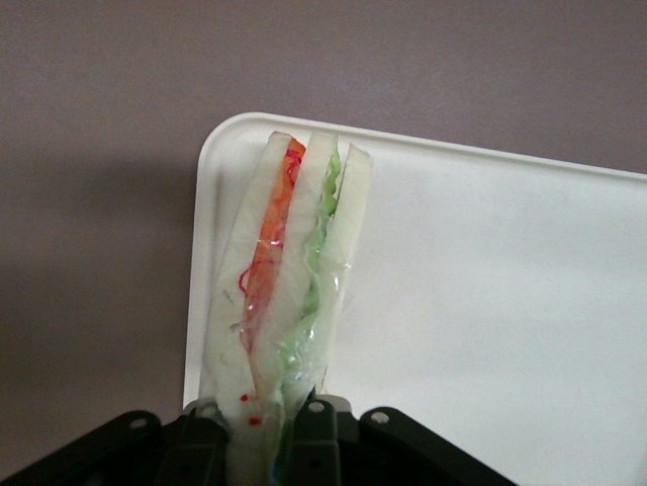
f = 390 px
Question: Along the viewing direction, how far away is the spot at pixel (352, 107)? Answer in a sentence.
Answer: The spot at pixel (352, 107) has a depth from the camera of 237 millimetres.

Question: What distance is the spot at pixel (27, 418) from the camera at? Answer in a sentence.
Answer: The spot at pixel (27, 418) has a depth from the camera of 273 millimetres.

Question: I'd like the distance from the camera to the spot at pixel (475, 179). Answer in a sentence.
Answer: The spot at pixel (475, 179) is at a depth of 250 millimetres.

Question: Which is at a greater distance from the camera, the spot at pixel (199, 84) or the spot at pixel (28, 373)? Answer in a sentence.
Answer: Of the spot at pixel (199, 84) and the spot at pixel (28, 373), the camera is farther from the spot at pixel (28, 373).

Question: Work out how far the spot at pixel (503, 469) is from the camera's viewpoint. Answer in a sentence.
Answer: The depth of the spot at pixel (503, 469) is 306 millimetres.

